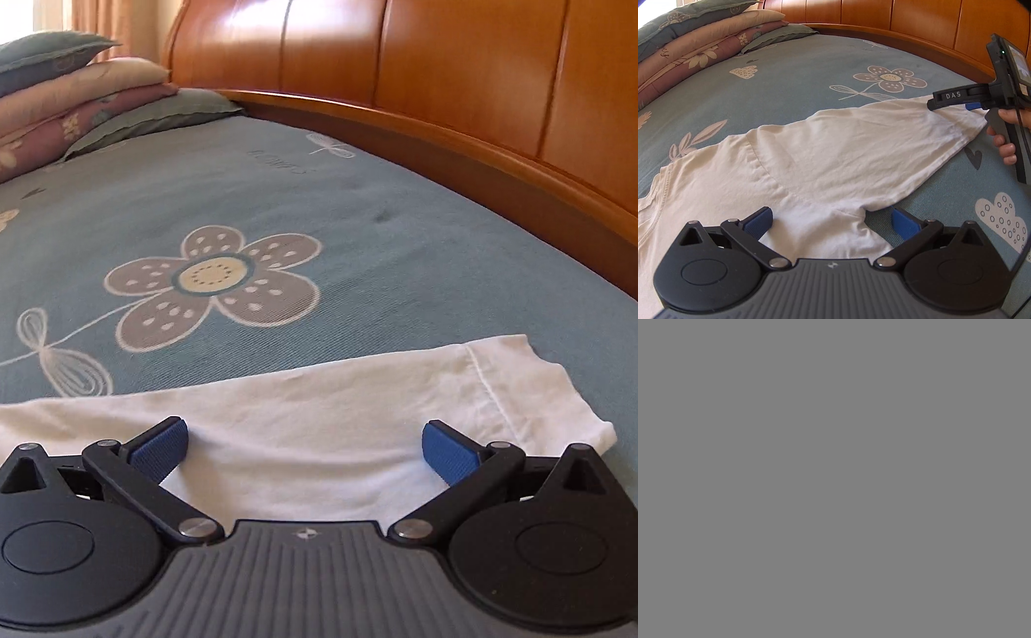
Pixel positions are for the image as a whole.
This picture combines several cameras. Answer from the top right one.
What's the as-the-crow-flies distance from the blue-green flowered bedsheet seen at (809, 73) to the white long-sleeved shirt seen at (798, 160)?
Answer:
~10.4 inches.
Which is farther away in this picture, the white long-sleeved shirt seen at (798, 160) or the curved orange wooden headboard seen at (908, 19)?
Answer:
The curved orange wooden headboard.
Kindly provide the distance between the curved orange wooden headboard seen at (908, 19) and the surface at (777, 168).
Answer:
~27.4 inches.
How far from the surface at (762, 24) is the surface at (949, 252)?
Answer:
~37.9 inches.
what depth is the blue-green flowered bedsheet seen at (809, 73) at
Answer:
~14.4 inches.
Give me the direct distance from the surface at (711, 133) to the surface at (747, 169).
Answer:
~4.6 inches.
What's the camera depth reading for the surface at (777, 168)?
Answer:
~7.1 inches.
